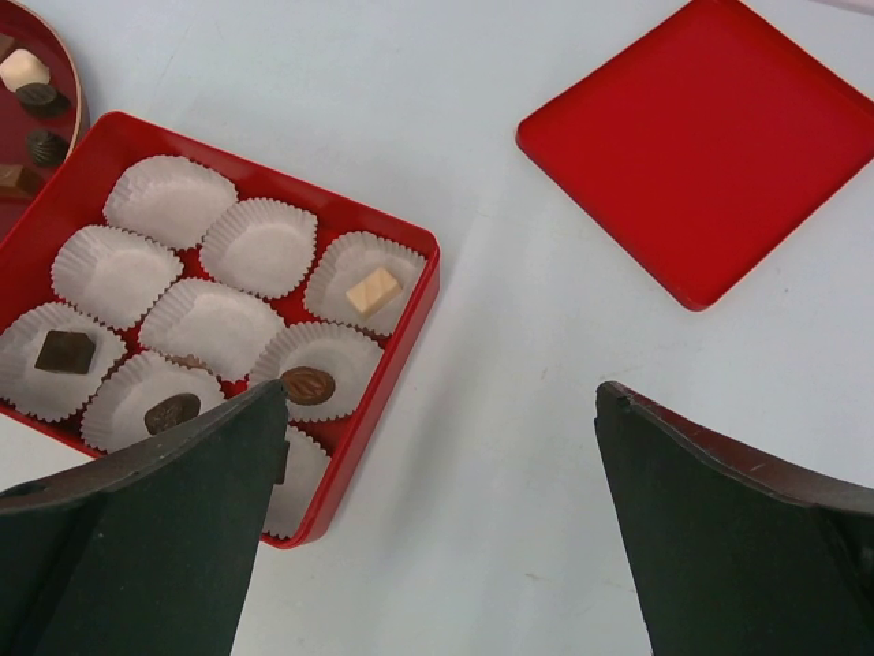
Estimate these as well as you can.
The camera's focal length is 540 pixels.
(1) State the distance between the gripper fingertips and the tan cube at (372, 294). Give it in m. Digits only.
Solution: 0.222
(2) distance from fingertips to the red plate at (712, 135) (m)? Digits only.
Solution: 0.391
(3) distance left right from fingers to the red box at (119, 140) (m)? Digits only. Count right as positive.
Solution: -0.224
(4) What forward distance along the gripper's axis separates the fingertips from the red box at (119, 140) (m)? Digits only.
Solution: 0.254
